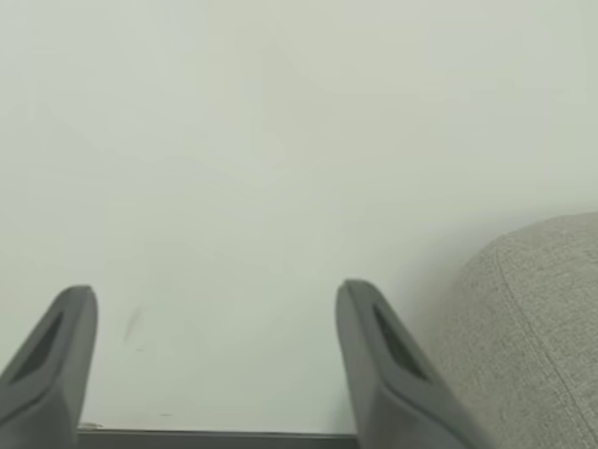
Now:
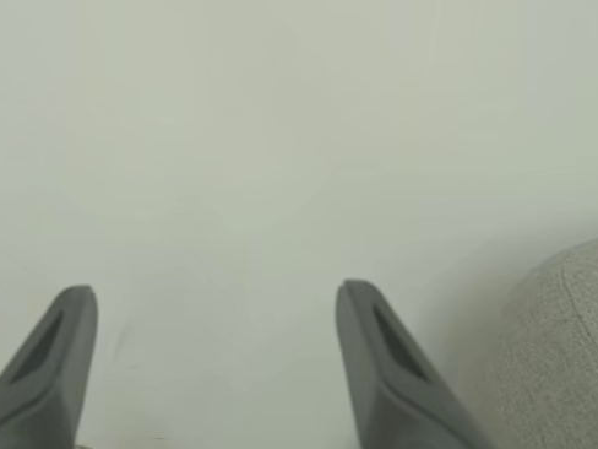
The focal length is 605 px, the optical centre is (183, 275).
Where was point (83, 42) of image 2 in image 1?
[103, 68]
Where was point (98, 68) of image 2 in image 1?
[115, 89]
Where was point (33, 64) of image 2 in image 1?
[59, 86]
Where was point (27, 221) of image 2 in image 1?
[50, 220]
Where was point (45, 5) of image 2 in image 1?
[71, 38]
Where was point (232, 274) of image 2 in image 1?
[228, 263]
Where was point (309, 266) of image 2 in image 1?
[294, 256]
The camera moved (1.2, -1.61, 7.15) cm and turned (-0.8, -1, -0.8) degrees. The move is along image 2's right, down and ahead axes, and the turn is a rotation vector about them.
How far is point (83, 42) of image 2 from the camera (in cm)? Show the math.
Same point in image 1: (103, 68)
Lens distortion: small
Corrected for the turn = (103, 68) rotated by (0.8, 1, 0.8) degrees = (116, 58)
Parallax in x = 116 - 83 = 33 px
Pixels from centre = 116 - 183 = -67 px
Depth = (focal length * move right - pixels from centre * move ahead) / parallax = (605 * 1.2 - (-67) * 7.15) / 33 = (726 - (-479.05)) / 33 = 1205.05 / 33 = 36.5 cm
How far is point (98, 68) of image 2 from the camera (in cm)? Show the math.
Same point in image 1: (115, 89)
Lens distortion: small
Corrected for the turn = (115, 89) rotated by (0.8, 1, 0.8) degrees = (128, 79)
Parallax in x = 128 - 98 = 30 px
Pixels from centre = 128 - 183 = -55 px
Depth = (focal length * move right - pixels from centre * move ahead) / parallax = (605 * 1.2 - (-55) * 7.15) / 30 = (726 - (-393.25)) / 30 = 1119.25 / 30 = 37.3 cm
